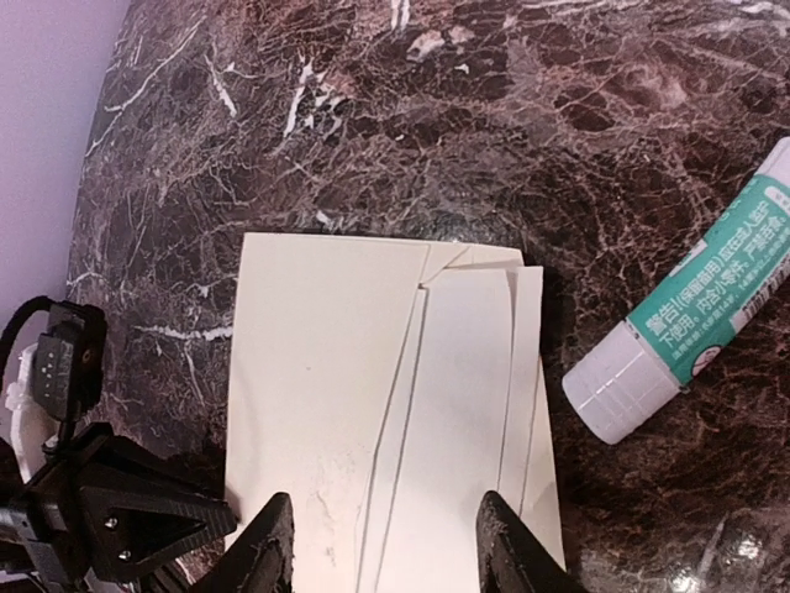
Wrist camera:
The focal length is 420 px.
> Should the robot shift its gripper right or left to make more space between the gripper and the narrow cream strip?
left
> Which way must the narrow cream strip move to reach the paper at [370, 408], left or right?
left
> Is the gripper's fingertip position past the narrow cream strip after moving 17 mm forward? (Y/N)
N
